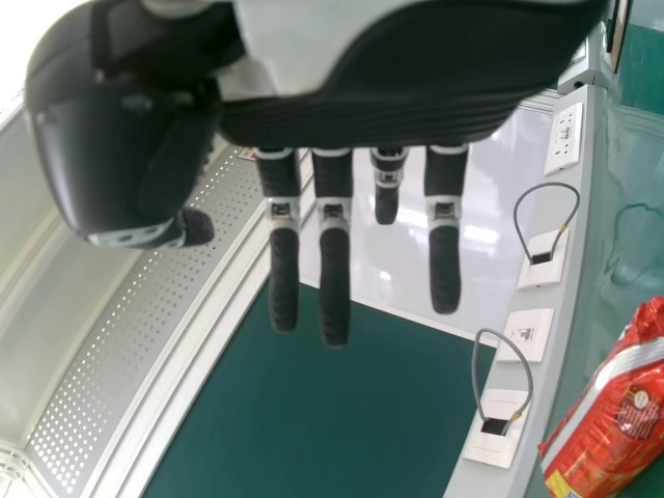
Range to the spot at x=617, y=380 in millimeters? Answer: 151 mm
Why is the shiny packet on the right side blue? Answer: The packet is actually mostly red, not blue.
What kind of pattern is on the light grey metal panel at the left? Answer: It is covered in rows of small round holes.
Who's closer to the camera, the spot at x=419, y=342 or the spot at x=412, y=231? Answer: The spot at x=419, y=342
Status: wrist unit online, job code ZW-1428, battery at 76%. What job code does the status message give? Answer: The job code is ZW-1428.
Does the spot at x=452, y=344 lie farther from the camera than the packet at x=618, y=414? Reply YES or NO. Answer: YES
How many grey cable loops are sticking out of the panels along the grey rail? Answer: There are two grey cable loops.
